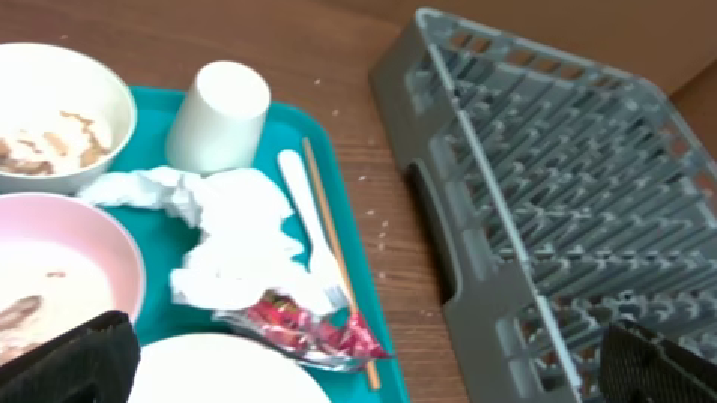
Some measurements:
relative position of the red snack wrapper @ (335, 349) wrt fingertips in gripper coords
0.9 inches left; 7.6 inches down; 7.0 inches forward.
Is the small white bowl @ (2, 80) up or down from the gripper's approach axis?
Down.
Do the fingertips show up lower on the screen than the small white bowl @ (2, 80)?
Yes.
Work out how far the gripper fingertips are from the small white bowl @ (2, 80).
14.8 inches.
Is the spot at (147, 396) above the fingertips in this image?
No.
